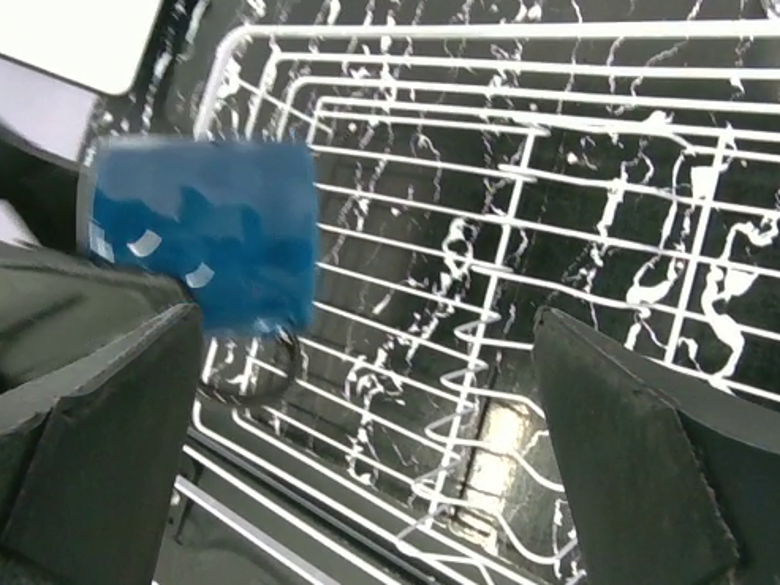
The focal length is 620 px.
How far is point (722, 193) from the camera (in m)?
0.352
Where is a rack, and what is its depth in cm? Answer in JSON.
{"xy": [570, 198], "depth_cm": 40.1}
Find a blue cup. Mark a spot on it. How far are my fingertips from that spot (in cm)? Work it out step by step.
Where the fingertips would meet: pixel (362, 324), depth ~ 14.9 cm
Blue cup: pixel (206, 234), depth ~ 22.3 cm
Forward = object depth - fingertip depth = 22.3 - 14.9 = 7.4 cm
Right of the fingertips ~ -5.7 cm
Down from the fingertips ~ -2.3 cm
Total distance = sqrt(forward**2 + right**2 + down**2) = sqrt(7.4**2 + (-5.7)**2 + (-2.3)**2) = 9.6 cm
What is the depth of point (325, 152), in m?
0.527
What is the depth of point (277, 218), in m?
0.233
